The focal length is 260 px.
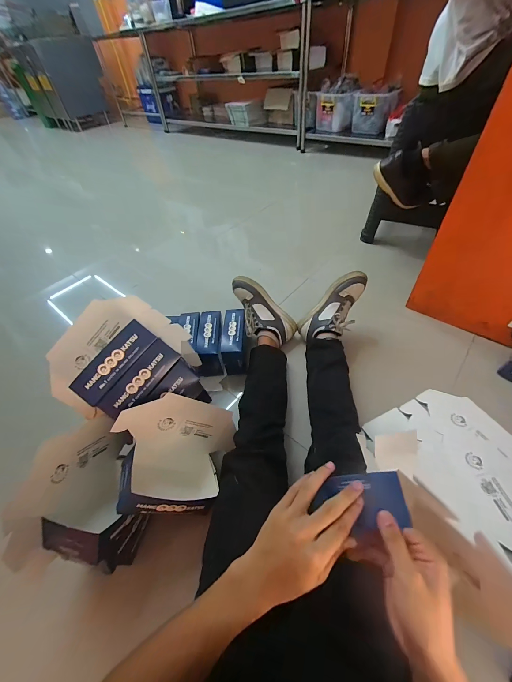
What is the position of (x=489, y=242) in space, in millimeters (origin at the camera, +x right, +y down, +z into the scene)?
(658, -276, 742)

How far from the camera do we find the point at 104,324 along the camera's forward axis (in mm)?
629

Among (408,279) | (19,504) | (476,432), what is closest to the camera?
(19,504)

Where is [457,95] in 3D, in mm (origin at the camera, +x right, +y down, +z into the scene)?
(625, -762, 819)

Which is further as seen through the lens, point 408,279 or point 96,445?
point 408,279

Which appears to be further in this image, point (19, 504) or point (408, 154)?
point (408, 154)

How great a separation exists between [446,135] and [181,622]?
136.2cm

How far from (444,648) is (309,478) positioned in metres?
0.18

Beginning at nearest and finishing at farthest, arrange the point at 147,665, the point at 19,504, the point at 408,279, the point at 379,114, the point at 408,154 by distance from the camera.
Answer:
the point at 147,665, the point at 19,504, the point at 408,154, the point at 408,279, the point at 379,114

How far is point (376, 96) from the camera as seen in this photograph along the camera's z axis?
193.3 centimetres

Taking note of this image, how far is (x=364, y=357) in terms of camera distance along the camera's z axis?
86.3cm

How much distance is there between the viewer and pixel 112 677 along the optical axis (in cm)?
28.6

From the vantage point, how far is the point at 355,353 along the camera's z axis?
2.798ft

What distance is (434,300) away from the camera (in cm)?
88.3

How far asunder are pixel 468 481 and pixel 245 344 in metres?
0.64

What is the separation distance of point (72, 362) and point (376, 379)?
0.85 metres

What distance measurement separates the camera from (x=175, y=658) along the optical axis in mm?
284

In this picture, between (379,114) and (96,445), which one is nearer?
(96,445)

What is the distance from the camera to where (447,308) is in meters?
0.88

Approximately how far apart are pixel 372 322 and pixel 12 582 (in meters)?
1.19

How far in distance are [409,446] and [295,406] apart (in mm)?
284

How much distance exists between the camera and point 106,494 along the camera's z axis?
60.6 centimetres

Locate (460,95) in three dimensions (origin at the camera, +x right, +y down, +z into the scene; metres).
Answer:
(0.635, -0.764, 0.818)
